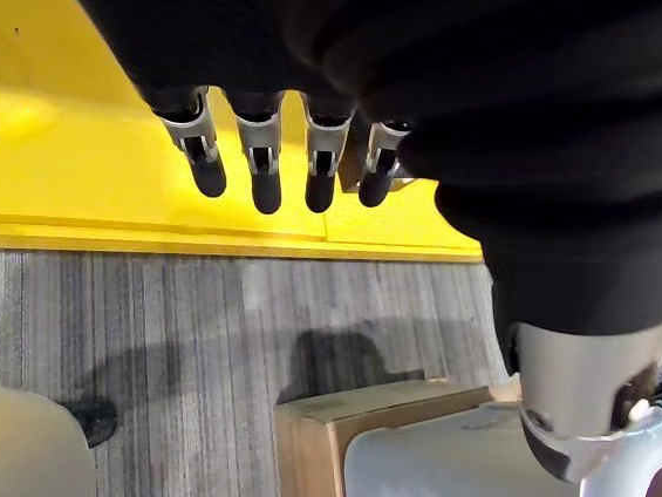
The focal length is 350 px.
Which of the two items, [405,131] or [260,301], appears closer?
[405,131]

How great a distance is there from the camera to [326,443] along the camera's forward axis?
0.46m

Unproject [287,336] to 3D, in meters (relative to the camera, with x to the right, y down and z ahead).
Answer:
(-0.074, 0.151, 0.598)

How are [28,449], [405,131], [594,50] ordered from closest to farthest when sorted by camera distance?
[594,50], [405,131], [28,449]

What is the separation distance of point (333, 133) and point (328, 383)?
0.55 metres

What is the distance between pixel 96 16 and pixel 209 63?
21 millimetres

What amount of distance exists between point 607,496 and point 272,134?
288 mm

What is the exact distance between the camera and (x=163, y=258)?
0.54 meters

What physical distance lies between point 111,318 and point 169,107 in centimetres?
48.9

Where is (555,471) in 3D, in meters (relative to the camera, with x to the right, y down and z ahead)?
(0.067, 0.066, 0.102)

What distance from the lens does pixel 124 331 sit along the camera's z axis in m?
0.50

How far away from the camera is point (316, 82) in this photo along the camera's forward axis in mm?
86

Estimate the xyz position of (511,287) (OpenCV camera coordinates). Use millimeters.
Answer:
(37, 8, 71)

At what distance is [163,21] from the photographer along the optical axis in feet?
0.21

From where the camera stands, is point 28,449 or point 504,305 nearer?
point 504,305

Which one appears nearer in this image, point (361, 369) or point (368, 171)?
point (368, 171)

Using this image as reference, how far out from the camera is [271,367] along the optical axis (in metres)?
0.57

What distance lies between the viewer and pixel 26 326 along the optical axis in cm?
45.6

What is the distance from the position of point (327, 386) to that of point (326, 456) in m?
0.15

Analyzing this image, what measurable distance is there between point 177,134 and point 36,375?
1.599 feet

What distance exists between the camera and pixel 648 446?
22.4cm

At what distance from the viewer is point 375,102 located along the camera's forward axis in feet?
0.20

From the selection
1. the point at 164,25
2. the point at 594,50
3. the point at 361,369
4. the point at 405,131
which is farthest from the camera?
the point at 361,369
